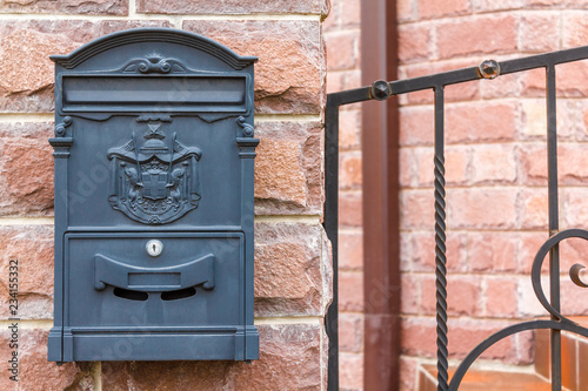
Kindly provide the distance between the black mailbox located at (152, 200) and the point at (235, 176). Tell me briefly.
=> Roughly 11 centimeters in a straight line.
Estimate how far from the lens the mailbox arched top is. Tell me briefly.
=> Around 114 centimeters.
Compute the depth of the mailbox bottom lip in camera coordinates. Tell me briefly.
=> Close to 111 centimeters.
